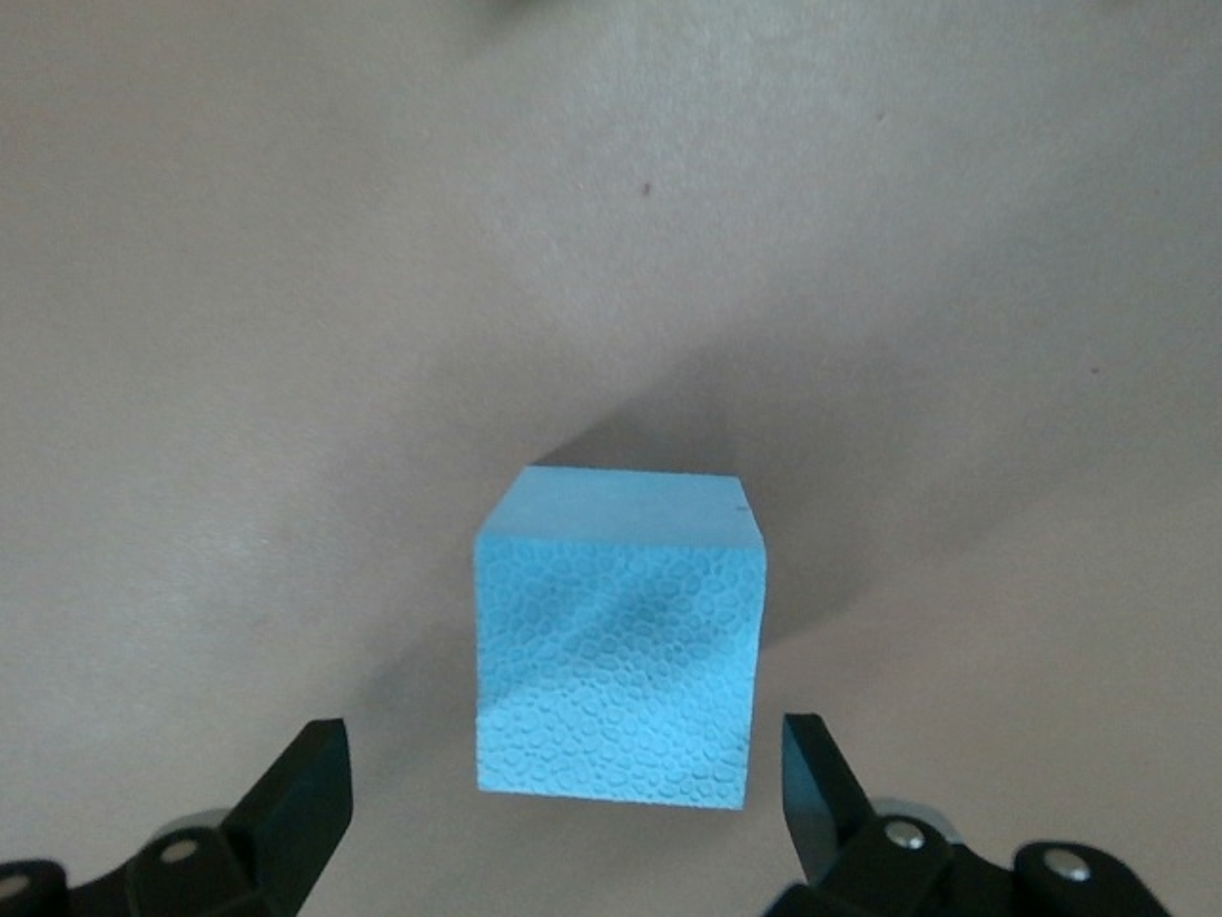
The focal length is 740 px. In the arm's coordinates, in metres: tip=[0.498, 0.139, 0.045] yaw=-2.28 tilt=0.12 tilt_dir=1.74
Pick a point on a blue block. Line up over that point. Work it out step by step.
Blue block: pixel (617, 577)
Where the gripper would land: (567, 730)
Error right in the image ≈ 0.013 m
Error up in the image ≈ 0.042 m
Image right, in the arm's axes = (cos(yaw), sin(yaw)) = (cos(-2.28), sin(-2.28)) = (-0.651, -0.759)
Image up, in the arm's axes = (-sin(yaw), cos(yaw)) = (0.759, -0.651)
Move = error right × image right + error up × image up = 0.013 × (-0.651, -0.759) + 0.042 × (0.759, -0.651) = (0.023, -0.037) m
New position = tip + move = (0.498, 0.139) + (0.023, -0.037) = (0.521, 0.102) m
Length of the move = √(0.023² + (-0.037)²) = 0.044 m
Already lined up (within 0.02 m)? 0.044 ≥ 0.02, so no
